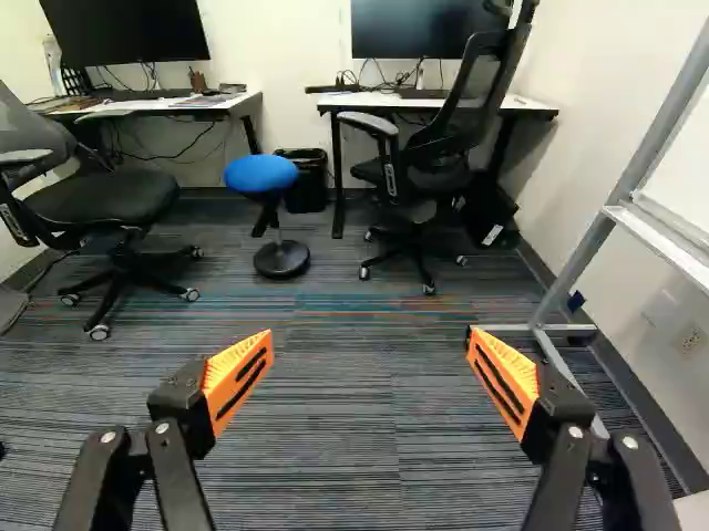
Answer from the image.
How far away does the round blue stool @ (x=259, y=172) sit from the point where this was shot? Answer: Its depth is about 108.4 centimeters.
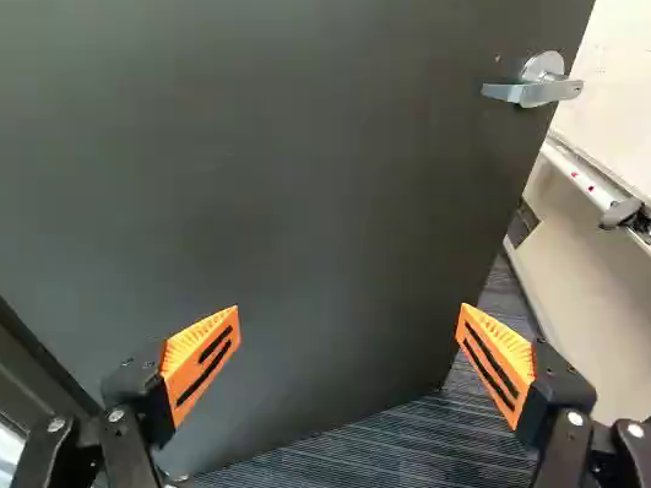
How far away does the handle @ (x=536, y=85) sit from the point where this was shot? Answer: Its depth is about 40.0 centimeters.
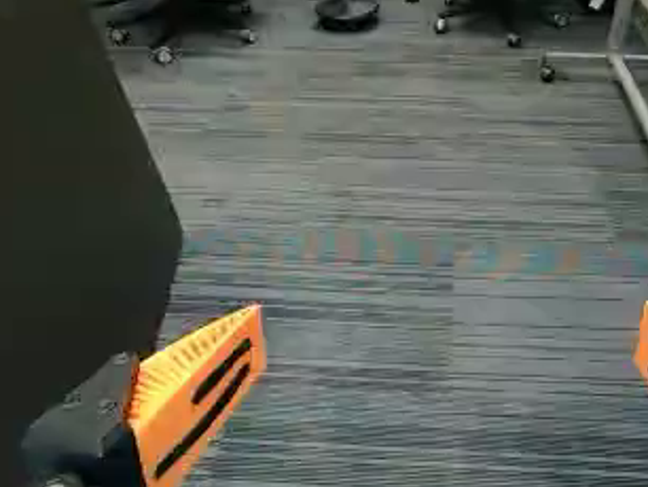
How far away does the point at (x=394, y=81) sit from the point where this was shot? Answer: Its depth is about 200.9 centimeters.
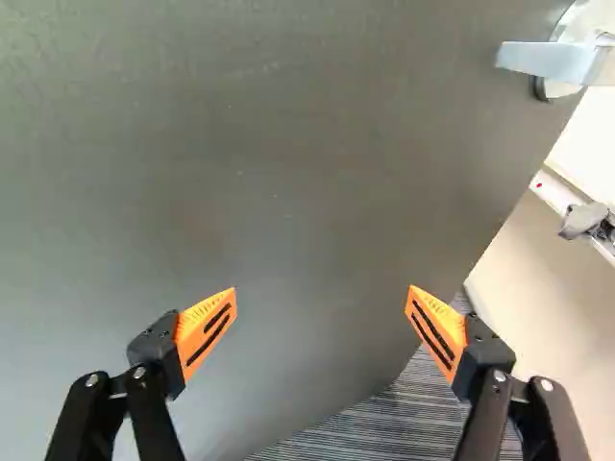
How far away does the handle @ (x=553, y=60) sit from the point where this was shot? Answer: Its depth is about 14.3 centimeters.
